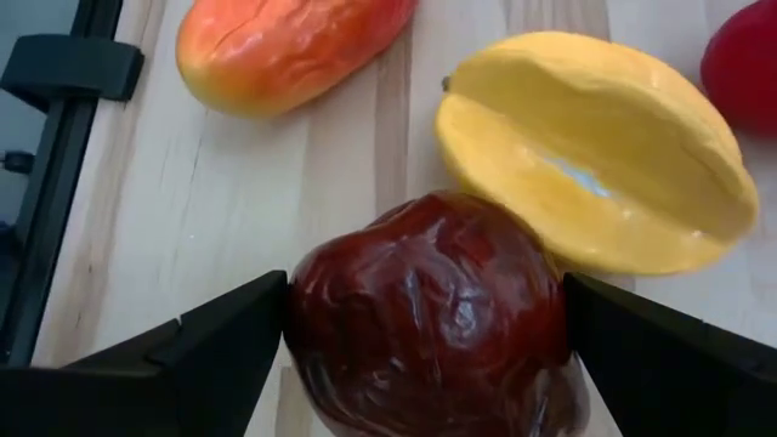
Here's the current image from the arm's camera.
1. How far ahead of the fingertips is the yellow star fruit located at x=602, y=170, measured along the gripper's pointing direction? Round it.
0.01 m
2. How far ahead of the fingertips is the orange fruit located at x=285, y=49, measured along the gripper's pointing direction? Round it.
0.04 m
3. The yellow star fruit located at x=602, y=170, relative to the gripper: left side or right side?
Right
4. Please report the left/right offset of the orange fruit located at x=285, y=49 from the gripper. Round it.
Left by 0.04 m
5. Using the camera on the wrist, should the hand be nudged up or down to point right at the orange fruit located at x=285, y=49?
Up
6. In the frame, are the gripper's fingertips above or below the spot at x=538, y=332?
Above
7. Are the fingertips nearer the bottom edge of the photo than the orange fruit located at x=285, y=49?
Yes
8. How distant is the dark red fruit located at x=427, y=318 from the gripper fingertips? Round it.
0.03 m
